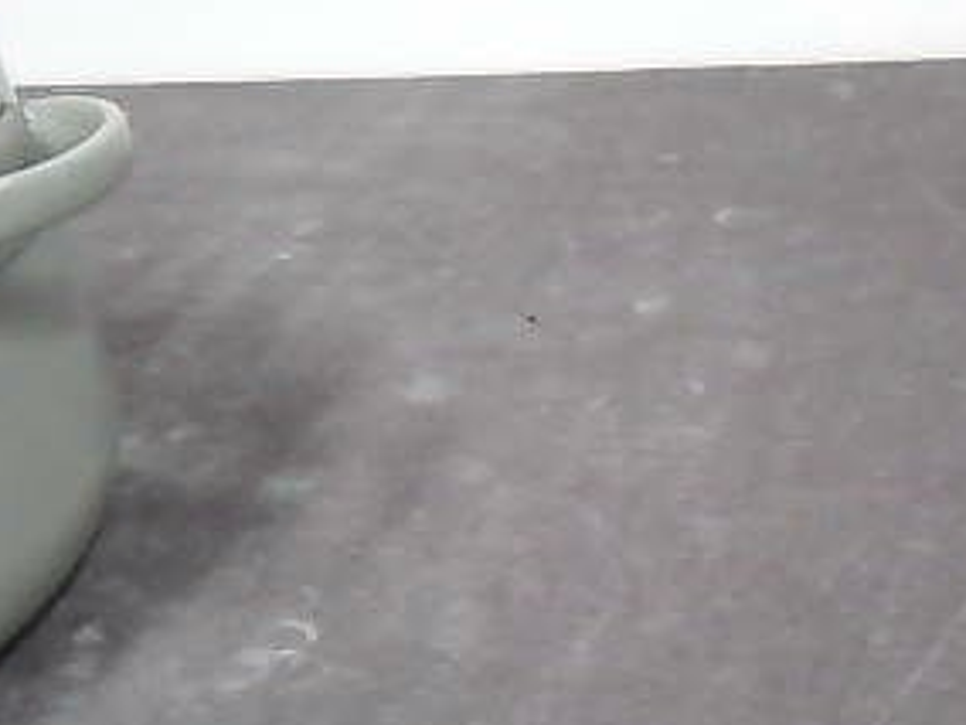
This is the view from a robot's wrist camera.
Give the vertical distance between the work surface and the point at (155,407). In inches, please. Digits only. 0.0
